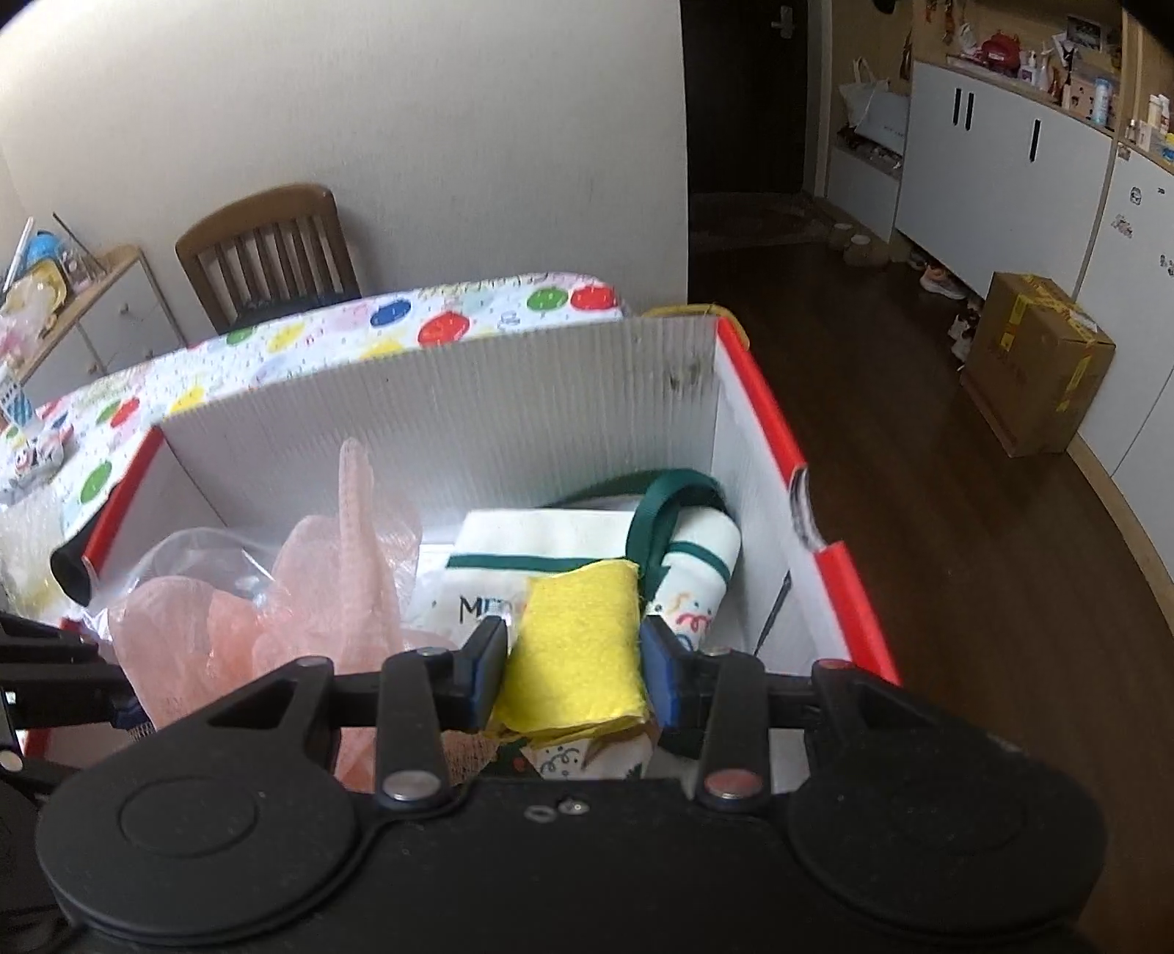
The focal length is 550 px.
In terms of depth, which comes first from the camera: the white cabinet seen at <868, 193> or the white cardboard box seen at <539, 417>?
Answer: The white cardboard box.
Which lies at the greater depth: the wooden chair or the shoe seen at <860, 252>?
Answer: The shoe.
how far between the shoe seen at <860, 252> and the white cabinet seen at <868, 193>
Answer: 376 millimetres.
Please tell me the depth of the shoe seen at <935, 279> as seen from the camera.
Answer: 1747 millimetres.
